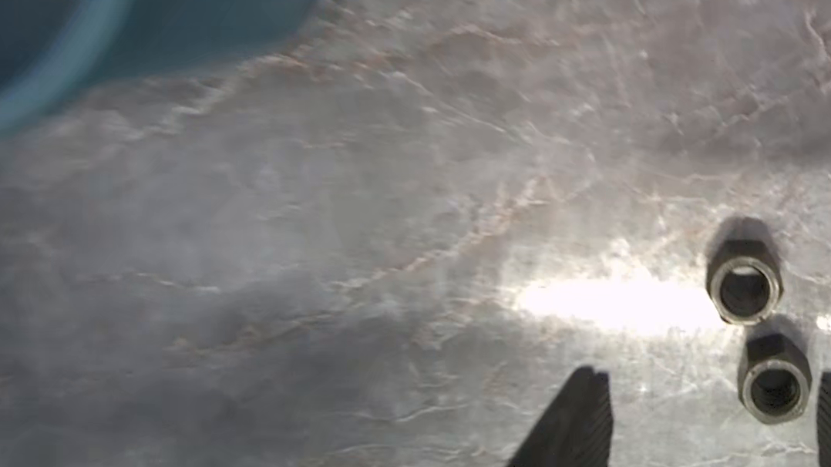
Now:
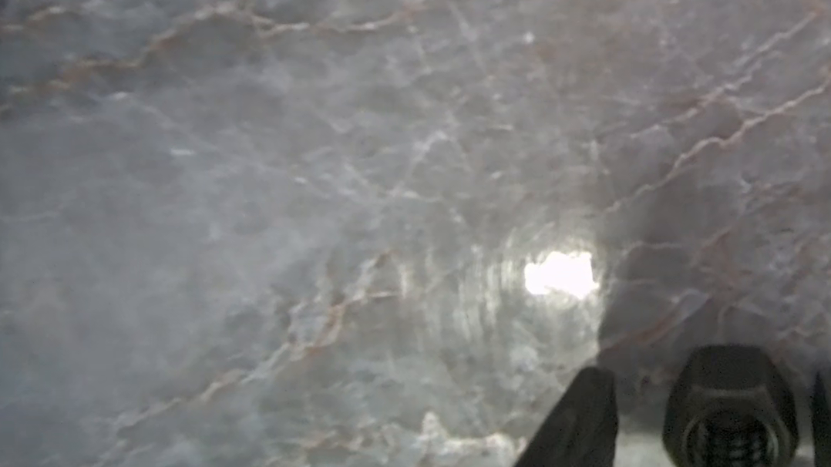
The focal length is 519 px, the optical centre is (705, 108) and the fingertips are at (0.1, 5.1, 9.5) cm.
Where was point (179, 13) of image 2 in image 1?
[445, 29]
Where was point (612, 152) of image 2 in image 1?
[684, 121]
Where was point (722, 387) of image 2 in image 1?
[740, 255]
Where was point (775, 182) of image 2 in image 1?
[775, 142]
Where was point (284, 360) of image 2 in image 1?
[468, 243]
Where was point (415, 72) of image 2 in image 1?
[577, 70]
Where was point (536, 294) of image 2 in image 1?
[632, 205]
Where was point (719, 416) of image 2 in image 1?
[738, 269]
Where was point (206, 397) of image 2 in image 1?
[412, 268]
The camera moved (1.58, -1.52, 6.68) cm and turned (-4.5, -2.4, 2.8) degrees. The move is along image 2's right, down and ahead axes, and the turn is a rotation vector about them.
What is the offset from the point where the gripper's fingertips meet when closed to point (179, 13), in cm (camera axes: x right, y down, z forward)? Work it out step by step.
Match in image 1: (445, 29)
Lens distortion: small
Corrected for the turn = (445, 29) rotated by (4.5, 2.4, -2.8) degrees = (464, 1)
Disparity in x = 464 - 179 = 285 px
Pixels from centre = 464 - 705 = -241 px
Depth = (focal length × move right - pixels from centre × move ahead) / disparity = (519 × 1.58 - (-241) × 6.68) / 285 = (820.02 - (-1609.88)) / 285 = 2429.9 / 285 = 8.5 cm
Right of the camera = (x - centre x) × depth / focal length = (179 - 705) × 8.5 / 519 = -8.6 cm
Down from the camera = (y - centre y) × depth / focal length = (13 - 108) × 8.5 / 519 = -1.6 cm
Offset = (right, down, depth) - fingertips = (-8.6, -1.6, 8.5) - (0.1, 5.1, 9.5) = (-8.7, -6.7, -1.0) cm
Between the fingers? no
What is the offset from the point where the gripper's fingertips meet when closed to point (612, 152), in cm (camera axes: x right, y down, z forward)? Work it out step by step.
Match in image 1: (684, 121)
Lens distortion: small
Corrected for the turn = (684, 121) rotated by (4.5, 2.4, -2.8) degrees = (705, 81)
Disparity in x = 705 - 612 = 93 px
Pixels from centre = 705 - 705 = 0 px
Depth = (focal length × move right - pixels from centre × move ahead) / disparity = (519 × 1.58 - 0 × 6.68) / 93 = (820.02 - 0) / 93 = 820.02 / 93 = 8.8 cm
Right of the camera = (x - centre x) × depth / focal length = (612 - 705) × 8.8 / 519 = -1.6 cm
Down from the camera = (y - centre y) × depth / focal length = (152 - 108) × 8.8 / 519 = 0.7 cm
Offset = (right, down, depth) - fingertips = (-1.6, 0.7, 8.8) - (0.1, 5.1, 9.5) = (-1.7, -4.4, -0.7) cm
Between the fingers? no
